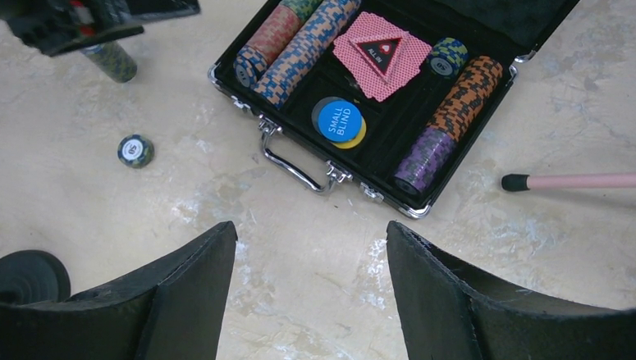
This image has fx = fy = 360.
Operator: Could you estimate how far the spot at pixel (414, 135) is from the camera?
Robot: The spot at pixel (414, 135) sits about 0.411 meters away.
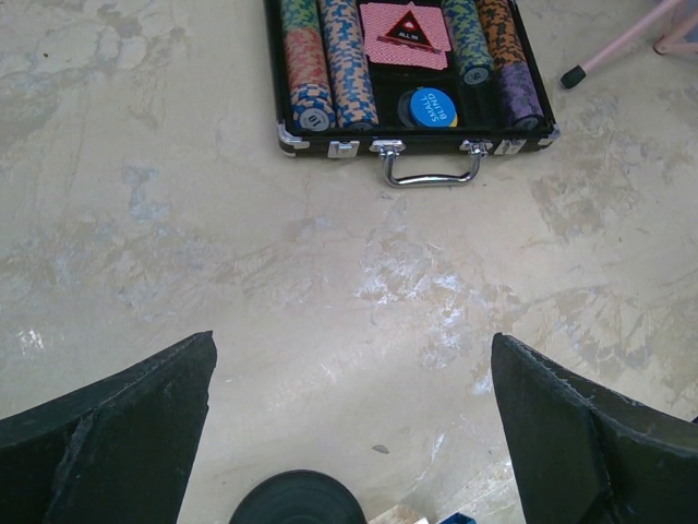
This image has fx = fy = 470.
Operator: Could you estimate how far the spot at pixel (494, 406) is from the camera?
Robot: The spot at pixel (494, 406) sits about 0.419 meters away.
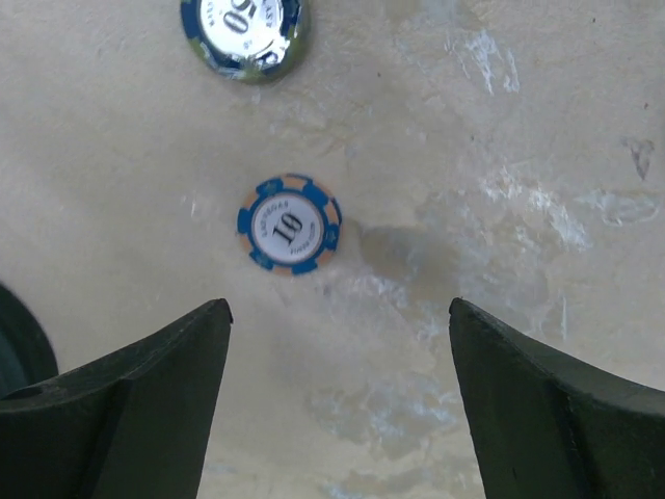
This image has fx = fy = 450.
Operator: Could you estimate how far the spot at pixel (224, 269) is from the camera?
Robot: The spot at pixel (224, 269) sits about 0.191 meters away.
